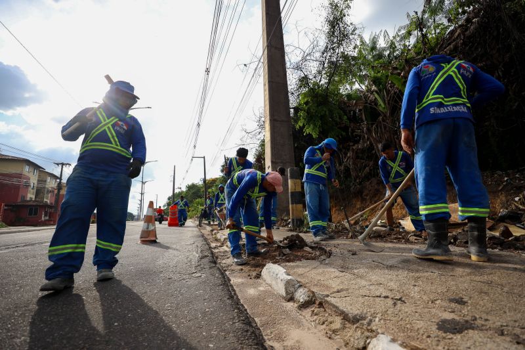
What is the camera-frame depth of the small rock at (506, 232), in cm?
353.9
